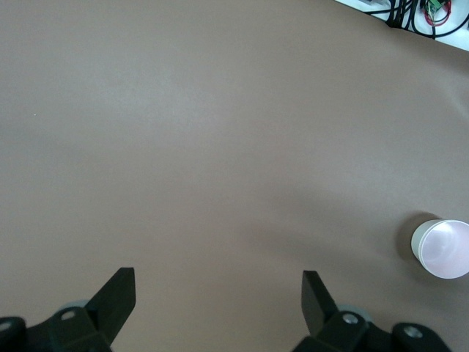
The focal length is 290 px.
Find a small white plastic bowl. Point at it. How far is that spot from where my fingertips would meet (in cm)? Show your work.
Where the fingertips would meet: pixel (218, 286), depth ~ 16.4 cm
Small white plastic bowl: pixel (440, 241), depth ~ 56.6 cm
Ahead = object depth - fingertip depth = 56.6 - 16.4 = 40.2 cm
Right of the fingertips ~ 42.0 cm
Down from the fingertips ~ 6.3 cm
Straight-line distance = sqrt(ahead**2 + right**2 + down**2) = sqrt(40.2**2 + 42.0**2 + 6.3**2) = 58.5 cm
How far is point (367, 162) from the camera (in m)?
0.584
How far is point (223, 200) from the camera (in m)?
0.590
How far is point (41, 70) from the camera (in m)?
0.565
